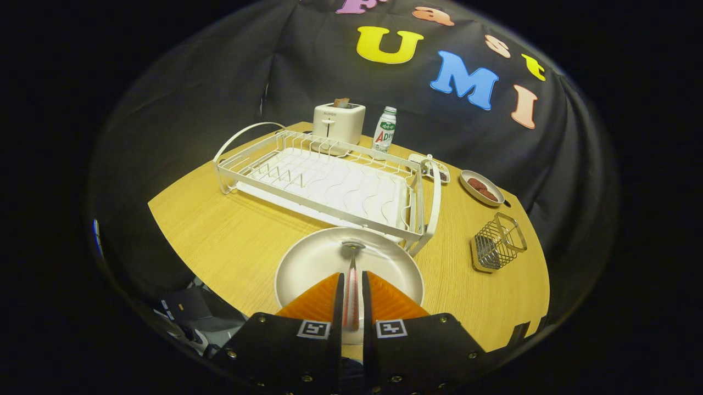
Looking at the spot at pixel (469, 307) and the small bottle at (385, 130), what sits nearer the lens is the spot at pixel (469, 307).
The z-distance from the camera to the small dish at (481, 188) is 53 cm.
Between the bench at (219, 236) and the dish rack at (329, 181), the one that lies farther from the camera is the dish rack.
The range from the camera to the spot at pixel (341, 138) is 47 cm.
Between the spot at pixel (427, 275) and the white toaster at (338, 123), the one lying at greater depth is the white toaster at (338, 123).
From the viewpoint of this photo, the spot at pixel (452, 96) is 61 cm away.
From the look of it, the spot at pixel (507, 162) is 68 cm from the camera.
